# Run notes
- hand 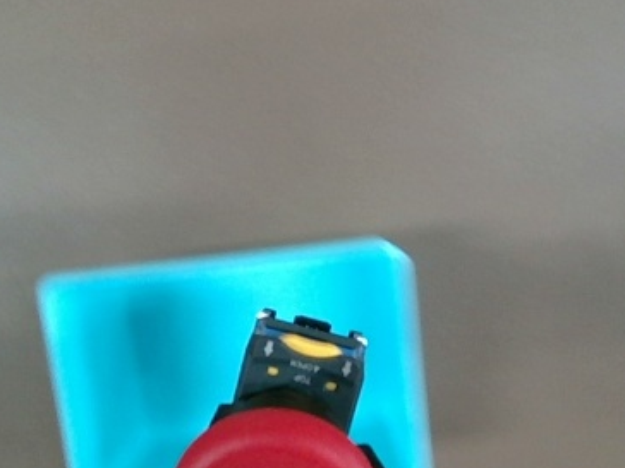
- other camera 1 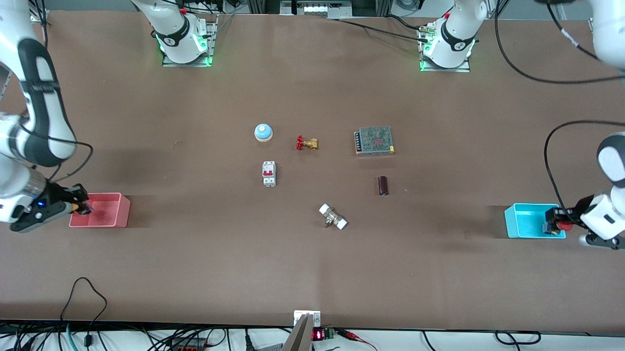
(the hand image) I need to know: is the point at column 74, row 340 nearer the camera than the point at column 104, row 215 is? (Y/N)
Y

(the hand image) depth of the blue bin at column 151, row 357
Approximately 13 in.

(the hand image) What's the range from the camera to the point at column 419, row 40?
Looks like 12 in.

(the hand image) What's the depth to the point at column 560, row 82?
I'd say 12 in.

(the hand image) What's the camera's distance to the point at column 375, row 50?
Roughly 12 in.

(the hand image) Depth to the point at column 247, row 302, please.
I'd estimate 13 in.

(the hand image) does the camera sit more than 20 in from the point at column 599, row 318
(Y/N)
N

